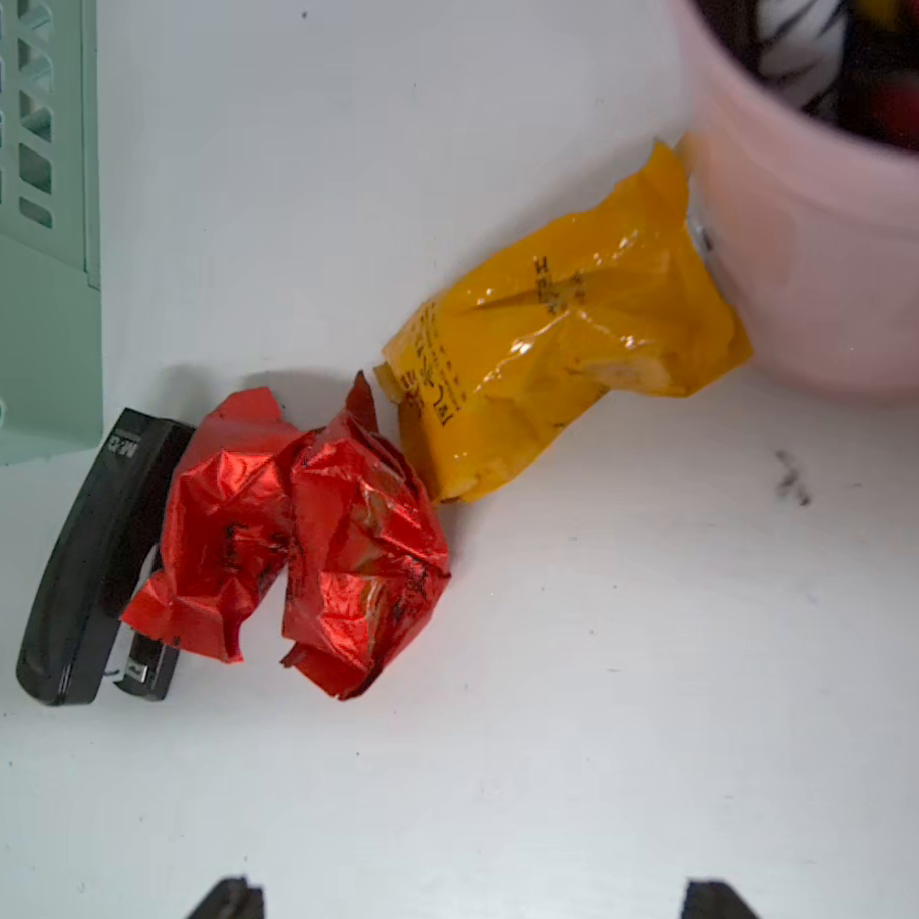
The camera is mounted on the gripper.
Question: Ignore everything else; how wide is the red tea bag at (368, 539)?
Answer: 4.6 centimeters

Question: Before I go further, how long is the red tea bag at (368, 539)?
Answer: 8.4 centimeters

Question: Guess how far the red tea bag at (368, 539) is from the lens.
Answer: 20.2 centimeters

